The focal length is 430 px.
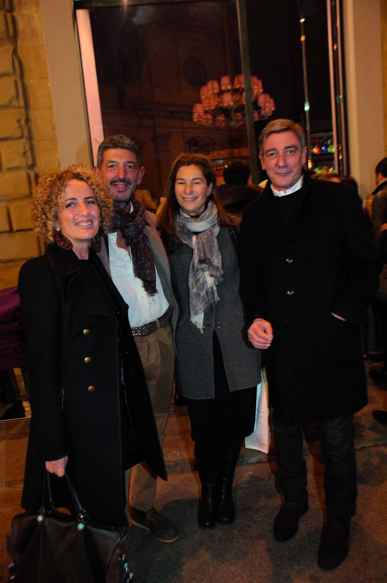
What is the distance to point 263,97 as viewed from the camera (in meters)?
7.30

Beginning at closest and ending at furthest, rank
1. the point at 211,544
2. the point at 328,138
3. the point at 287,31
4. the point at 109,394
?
1. the point at 109,394
2. the point at 211,544
3. the point at 328,138
4. the point at 287,31

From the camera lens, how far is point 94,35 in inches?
173

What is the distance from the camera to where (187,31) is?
7.63m

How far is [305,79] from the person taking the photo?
219 inches

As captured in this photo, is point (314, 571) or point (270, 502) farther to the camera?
point (270, 502)

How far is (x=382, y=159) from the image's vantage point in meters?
3.77

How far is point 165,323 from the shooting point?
2273mm

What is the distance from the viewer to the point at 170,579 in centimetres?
205

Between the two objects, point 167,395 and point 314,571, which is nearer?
point 314,571

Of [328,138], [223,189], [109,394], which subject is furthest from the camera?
[328,138]

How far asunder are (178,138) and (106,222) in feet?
27.5

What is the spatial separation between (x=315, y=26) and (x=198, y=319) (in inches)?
184

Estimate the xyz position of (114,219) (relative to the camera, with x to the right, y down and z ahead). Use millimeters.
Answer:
(-391, -356, 2143)

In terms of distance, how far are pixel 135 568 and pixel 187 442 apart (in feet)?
3.94

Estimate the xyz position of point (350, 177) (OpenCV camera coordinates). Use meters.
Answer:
(1.51, -1.09, 4.14)

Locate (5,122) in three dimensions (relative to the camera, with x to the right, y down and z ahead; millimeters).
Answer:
(-1755, -1574, 4031)

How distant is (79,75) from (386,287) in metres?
3.38

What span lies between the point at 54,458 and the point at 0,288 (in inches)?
114

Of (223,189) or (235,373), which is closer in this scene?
(235,373)

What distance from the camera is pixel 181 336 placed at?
229cm

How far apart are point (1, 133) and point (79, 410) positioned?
333cm

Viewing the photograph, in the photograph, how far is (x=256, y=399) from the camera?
2.37 metres
